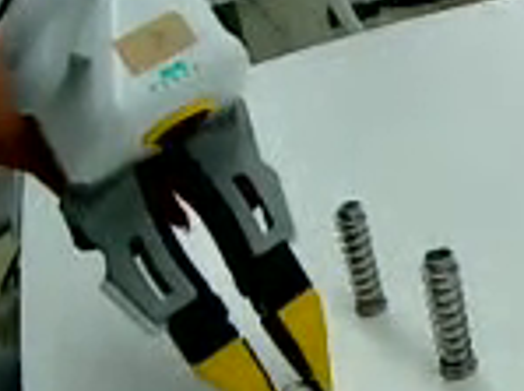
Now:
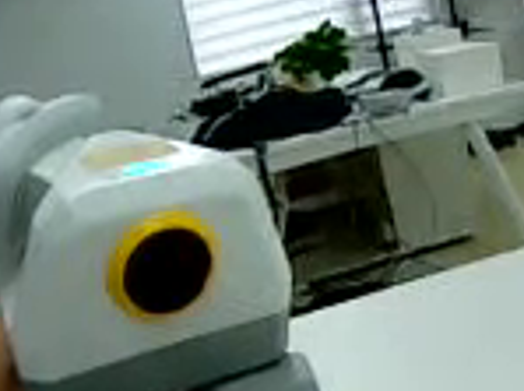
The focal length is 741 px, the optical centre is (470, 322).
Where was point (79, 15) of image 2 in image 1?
out of view
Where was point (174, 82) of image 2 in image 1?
out of view
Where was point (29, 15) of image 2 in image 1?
out of view
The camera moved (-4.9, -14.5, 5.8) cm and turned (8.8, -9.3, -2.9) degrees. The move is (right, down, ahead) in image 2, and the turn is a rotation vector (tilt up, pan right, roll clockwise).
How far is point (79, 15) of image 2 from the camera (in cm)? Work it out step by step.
Match in image 1: out of view, so can't triangulate
Estimated depth ≈ 384.9 cm
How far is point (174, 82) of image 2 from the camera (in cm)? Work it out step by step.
Match in image 1: out of view, so can't triangulate
Estimated depth ≈ 421.3 cm
